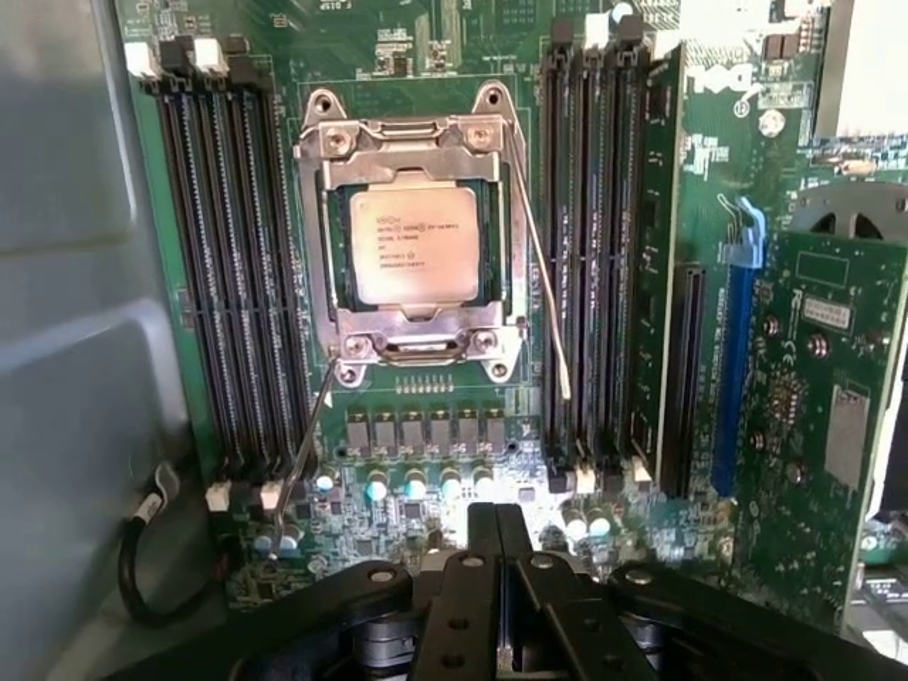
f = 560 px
1. Determine whether the chip is wider than 10 cm.
no
2. what is distance of the motherboard to the camera
approx. 18.1 cm
